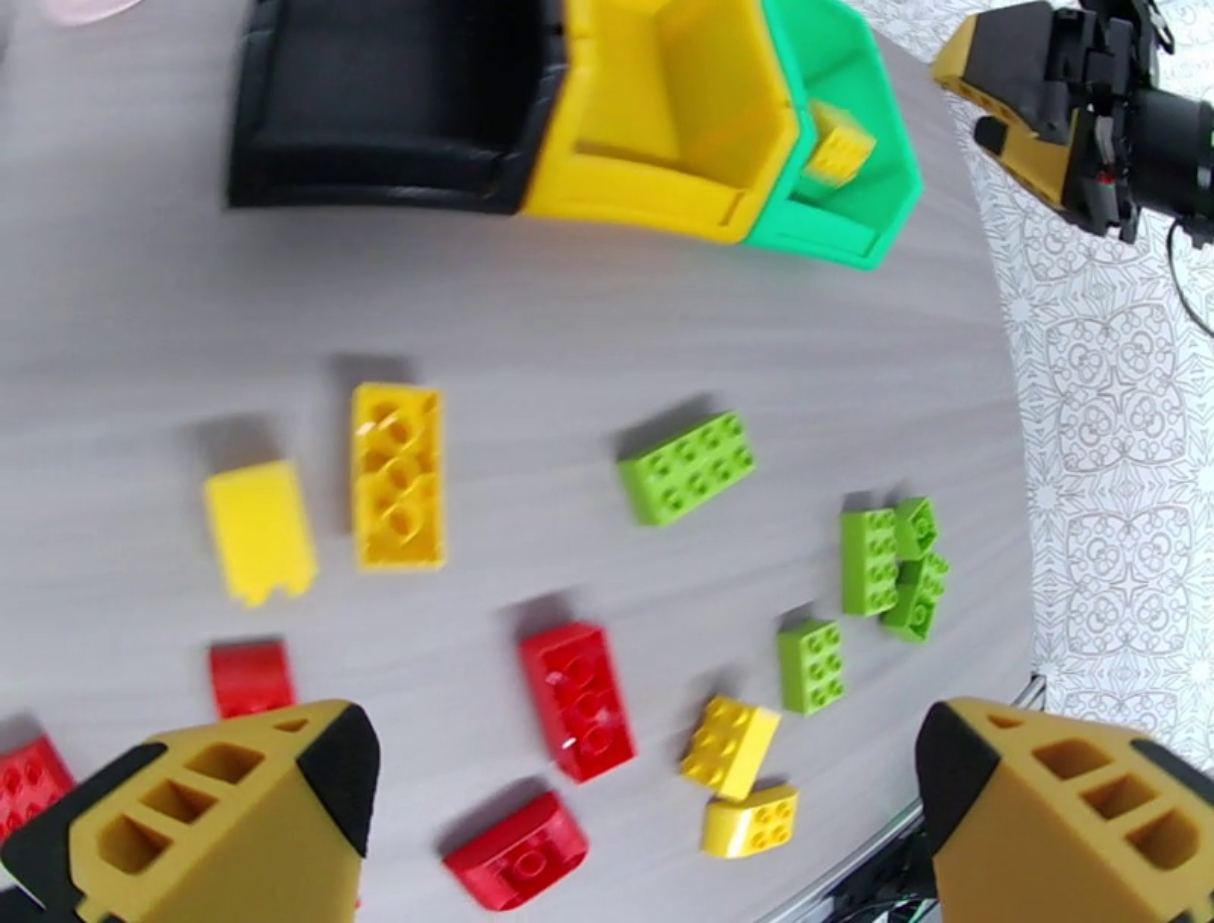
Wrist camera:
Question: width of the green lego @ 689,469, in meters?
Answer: about 0.031 m

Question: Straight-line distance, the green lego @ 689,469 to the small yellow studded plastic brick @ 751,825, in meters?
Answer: about 0.196 m

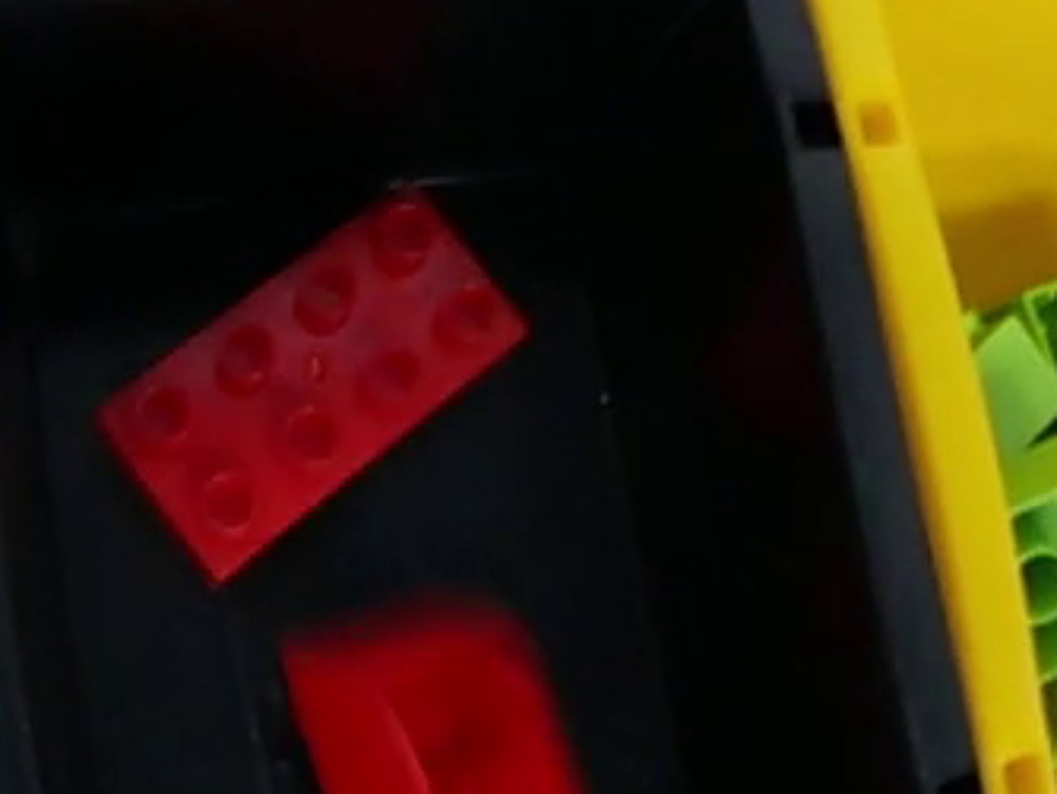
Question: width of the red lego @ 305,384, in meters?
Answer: about 0.031 m

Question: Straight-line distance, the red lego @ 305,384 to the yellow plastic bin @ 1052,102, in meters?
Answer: about 0.152 m

